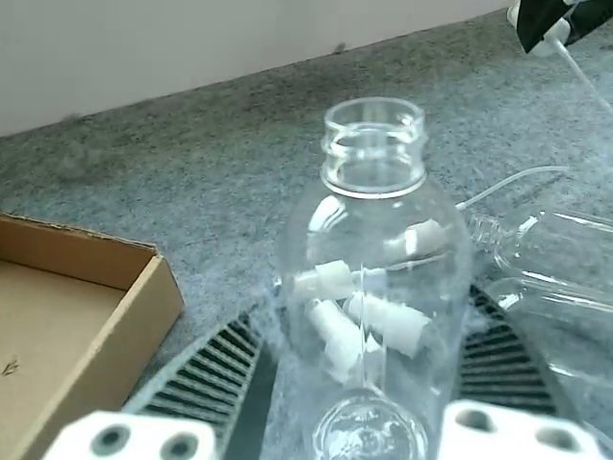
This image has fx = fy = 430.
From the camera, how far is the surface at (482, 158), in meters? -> ~0.304 m.
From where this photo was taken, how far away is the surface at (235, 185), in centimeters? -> ~30.7 cm.
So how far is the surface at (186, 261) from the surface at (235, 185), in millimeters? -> ~73 mm.
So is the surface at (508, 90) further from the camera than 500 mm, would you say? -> No.
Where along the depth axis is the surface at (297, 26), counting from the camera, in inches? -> ~16.4 in.
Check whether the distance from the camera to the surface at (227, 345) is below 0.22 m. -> Yes.
